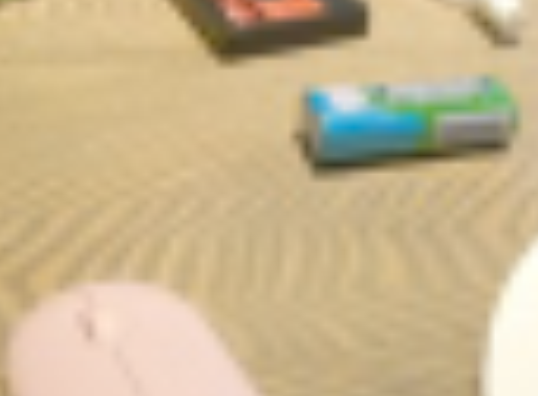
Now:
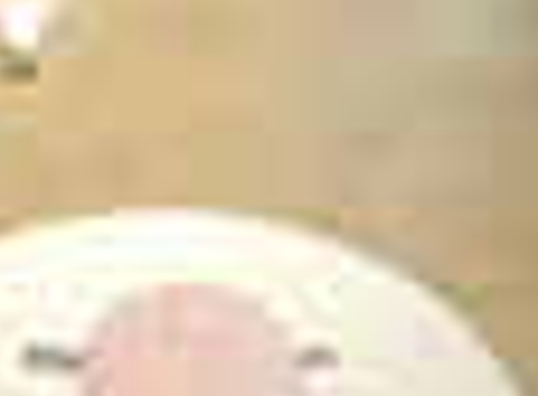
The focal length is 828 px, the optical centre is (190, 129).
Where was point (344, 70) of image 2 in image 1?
out of view
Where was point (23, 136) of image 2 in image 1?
out of view
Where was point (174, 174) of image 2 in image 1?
out of view
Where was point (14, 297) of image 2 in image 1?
out of view
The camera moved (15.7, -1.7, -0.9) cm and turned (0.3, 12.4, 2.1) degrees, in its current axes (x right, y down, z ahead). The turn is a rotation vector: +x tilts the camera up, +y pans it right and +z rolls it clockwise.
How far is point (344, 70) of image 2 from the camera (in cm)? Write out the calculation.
Same point in image 1: out of view, so can't triangulate
Depth by eye ~ 46.1 cm
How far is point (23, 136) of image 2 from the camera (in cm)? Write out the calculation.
Same point in image 1: out of view, so can't triangulate
Depth by eye ~ 38.3 cm
